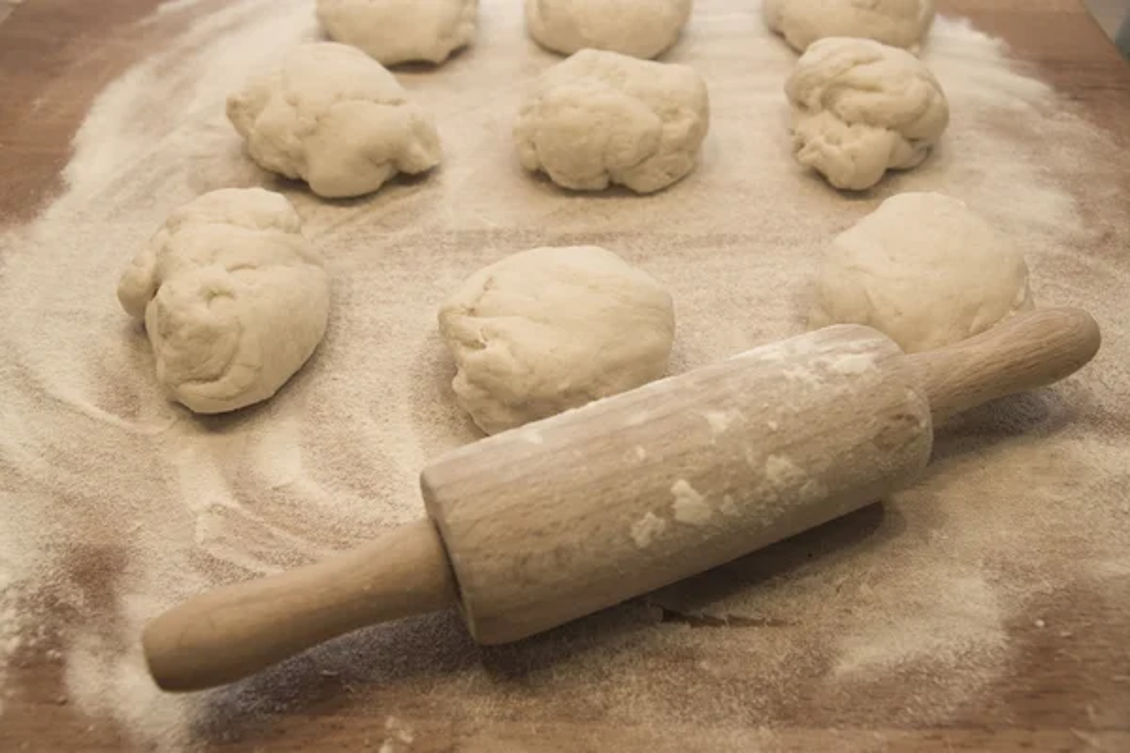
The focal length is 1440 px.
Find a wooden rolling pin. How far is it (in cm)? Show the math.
Location: (633, 490)
Opposite edges: (151, 663), (1093, 332)
Apparent span = sqrt((1093 - 151)**2 + (663 - 332)**2) = 998 px
Actual span ~ 36.2 cm
Depth = focal length * actual span / apparent span = 1440 * 36.2 / 998 = 52.2 cm
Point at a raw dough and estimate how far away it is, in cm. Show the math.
Location: (554, 334)
Opposite edges: (456, 358), (673, 305)
Apparent span = sqrt((673 - 456)**2 + (358 - 305)**2) = 223 px
Actual span ~ 9.5 cm
Depth = focal length * actual span / apparent span = 1440 * 9.5 / 223 = 61.3 cm
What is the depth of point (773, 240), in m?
0.736
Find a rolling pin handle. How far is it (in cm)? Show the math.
Location: (296, 610)
Opposite edges: (145, 659), (447, 561)
Apparent span = sqrt((447 - 145)**2 + (659 - 561)**2) = 318 px
Actual span ~ 11.1 cm
Depth = focal length * actual span / apparent span = 1440 * 11.1 / 318 = 50.3 cm
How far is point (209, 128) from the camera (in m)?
0.818
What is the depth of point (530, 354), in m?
0.594
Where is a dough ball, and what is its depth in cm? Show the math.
Location: (921, 273)
Opposite edges: (818, 277), (1027, 270)
Apparent span = sqrt((1027 - 818)**2 + (277 - 270)**2) = 209 px
Actual span ~ 9.2 cm
Depth = focal length * actual span / apparent span = 1440 * 9.2 / 209 = 63.4 cm
